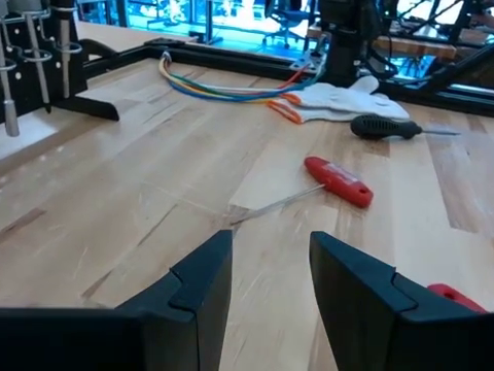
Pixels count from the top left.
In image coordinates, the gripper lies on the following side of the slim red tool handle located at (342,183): left.
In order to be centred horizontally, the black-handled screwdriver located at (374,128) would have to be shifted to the left.
